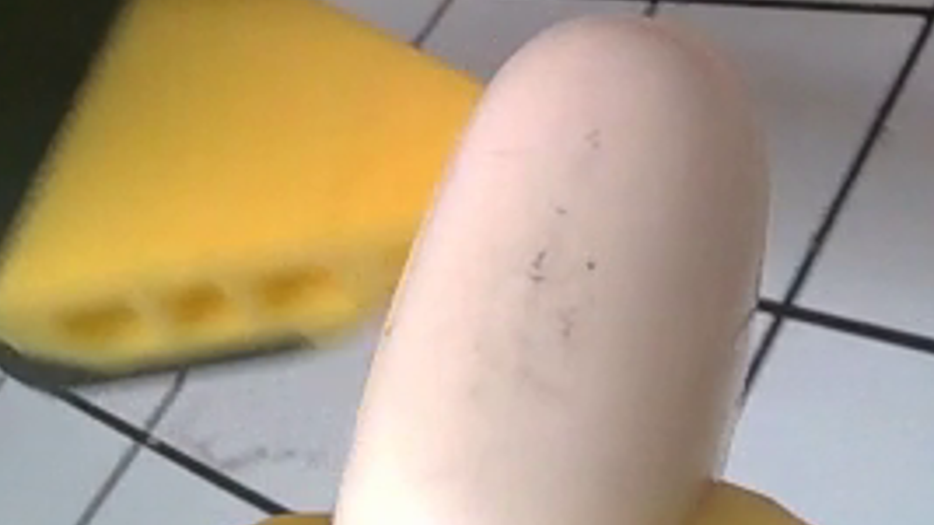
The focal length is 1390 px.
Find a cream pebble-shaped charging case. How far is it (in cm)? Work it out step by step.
Location: (557, 351)
Endpoints: (377, 349), (726, 452)
Size in pixels = sqrt((726 - 377)^2 + (452 - 349)^2) = 364 px
Actual size: about 2.2 cm
Distance from the camera = focal length * actual size / size in pixels = 1390 * 2.2 / 364 = 8.4 cm
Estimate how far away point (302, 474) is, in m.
0.402
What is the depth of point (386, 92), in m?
0.152
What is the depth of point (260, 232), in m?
0.145
